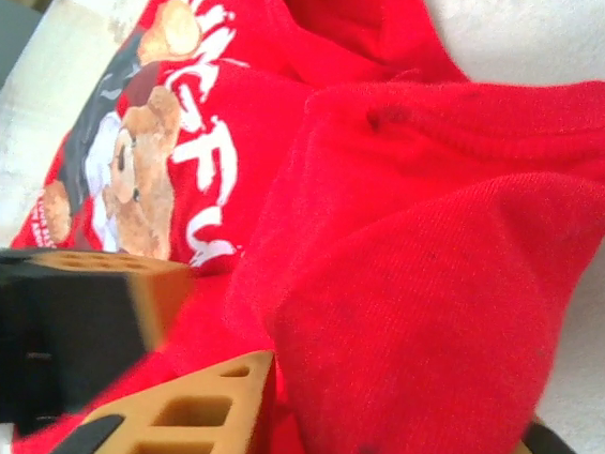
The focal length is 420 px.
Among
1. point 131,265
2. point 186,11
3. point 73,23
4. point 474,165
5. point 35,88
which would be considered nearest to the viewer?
point 474,165

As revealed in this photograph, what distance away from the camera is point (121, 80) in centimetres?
32.3

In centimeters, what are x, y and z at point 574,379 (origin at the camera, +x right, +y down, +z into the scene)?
(8.5, 4.7, 12.9)

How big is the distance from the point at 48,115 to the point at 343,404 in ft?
1.912

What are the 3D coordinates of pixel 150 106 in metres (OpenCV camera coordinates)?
(-0.101, -0.081, 0.281)

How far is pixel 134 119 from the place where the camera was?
301 mm

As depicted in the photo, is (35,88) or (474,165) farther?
(35,88)

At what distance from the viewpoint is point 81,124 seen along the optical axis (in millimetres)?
385

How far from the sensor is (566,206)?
0.086 m

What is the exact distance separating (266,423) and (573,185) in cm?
7.8

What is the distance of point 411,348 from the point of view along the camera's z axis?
65mm

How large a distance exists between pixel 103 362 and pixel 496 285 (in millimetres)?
151

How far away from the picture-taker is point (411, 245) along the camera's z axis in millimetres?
73

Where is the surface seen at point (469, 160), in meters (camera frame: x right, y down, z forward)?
(0.041, -0.016, 0.102)

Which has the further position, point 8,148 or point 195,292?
point 8,148

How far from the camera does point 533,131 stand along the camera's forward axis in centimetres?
10.5

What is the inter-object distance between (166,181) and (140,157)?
0.044 metres

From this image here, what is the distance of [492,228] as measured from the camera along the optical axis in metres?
0.075

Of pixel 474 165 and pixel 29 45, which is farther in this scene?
pixel 29 45

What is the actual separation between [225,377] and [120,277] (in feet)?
0.339

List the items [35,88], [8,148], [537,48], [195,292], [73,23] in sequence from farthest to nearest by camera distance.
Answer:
[8,148], [35,88], [73,23], [195,292], [537,48]

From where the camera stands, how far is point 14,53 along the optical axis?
28.53 inches

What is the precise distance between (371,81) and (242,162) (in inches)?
2.91
